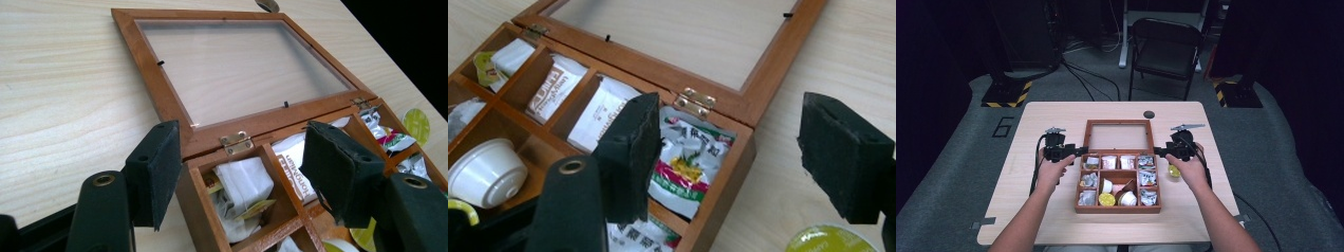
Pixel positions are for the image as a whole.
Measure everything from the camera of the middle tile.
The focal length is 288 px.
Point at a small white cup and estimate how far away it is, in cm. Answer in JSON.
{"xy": [484, 171], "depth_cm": 20.6}
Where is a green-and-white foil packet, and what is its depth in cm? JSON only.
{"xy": [686, 164], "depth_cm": 17.4}
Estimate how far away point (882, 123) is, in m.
0.210
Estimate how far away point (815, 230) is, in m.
0.154
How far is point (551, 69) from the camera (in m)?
0.248
